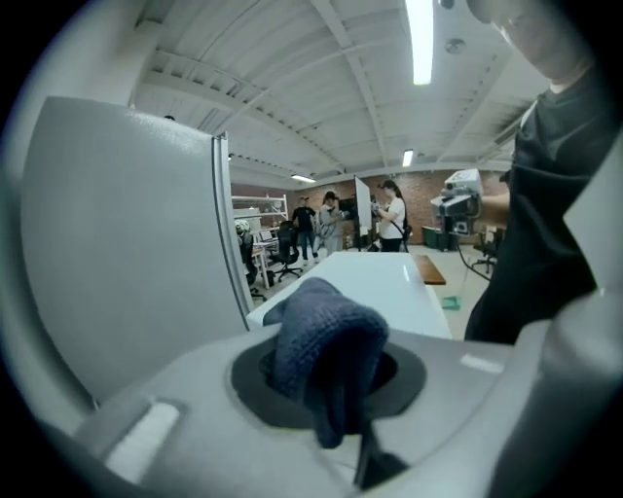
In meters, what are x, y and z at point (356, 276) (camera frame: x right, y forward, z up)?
(0.097, 0.346, -0.069)

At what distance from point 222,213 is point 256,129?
270.8 centimetres

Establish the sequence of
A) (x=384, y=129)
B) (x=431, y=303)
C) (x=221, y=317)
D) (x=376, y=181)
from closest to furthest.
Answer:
(x=431, y=303) → (x=221, y=317) → (x=384, y=129) → (x=376, y=181)

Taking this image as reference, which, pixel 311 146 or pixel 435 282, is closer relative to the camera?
pixel 435 282

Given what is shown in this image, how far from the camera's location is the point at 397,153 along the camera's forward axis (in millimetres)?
3408

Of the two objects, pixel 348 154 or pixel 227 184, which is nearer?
pixel 227 184

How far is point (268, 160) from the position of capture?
3.438 m

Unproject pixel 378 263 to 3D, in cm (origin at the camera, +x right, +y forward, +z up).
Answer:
(18.4, 42.0, -4.4)

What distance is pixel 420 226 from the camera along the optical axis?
4.004 metres

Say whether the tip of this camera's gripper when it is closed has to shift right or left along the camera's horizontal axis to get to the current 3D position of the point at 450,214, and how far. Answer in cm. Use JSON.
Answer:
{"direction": "right", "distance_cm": 25.9}

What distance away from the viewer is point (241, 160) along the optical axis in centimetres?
300.7

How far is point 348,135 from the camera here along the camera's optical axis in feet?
8.699

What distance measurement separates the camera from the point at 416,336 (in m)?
0.067

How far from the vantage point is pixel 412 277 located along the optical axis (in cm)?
29.5

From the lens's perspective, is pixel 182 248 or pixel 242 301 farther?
pixel 242 301

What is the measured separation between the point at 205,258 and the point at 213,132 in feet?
9.368

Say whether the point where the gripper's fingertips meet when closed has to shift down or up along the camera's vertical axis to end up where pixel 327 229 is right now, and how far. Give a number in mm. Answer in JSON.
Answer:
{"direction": "up", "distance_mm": 408}

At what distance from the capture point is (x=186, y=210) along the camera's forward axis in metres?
0.288

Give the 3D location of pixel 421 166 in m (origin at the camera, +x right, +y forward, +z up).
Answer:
(3.282, 3.645, 2.572)

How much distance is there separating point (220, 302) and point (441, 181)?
562.6cm

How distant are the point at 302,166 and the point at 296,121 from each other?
2.311 meters

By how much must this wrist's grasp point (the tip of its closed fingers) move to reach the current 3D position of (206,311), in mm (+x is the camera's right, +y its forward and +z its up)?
(-313, 221, -122)

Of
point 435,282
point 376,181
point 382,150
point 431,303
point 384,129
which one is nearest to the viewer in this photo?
point 431,303

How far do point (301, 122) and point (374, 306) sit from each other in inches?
116.96

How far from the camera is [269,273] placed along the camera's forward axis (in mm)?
2571

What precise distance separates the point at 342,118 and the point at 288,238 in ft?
7.821

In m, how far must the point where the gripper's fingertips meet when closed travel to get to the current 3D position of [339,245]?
2.618
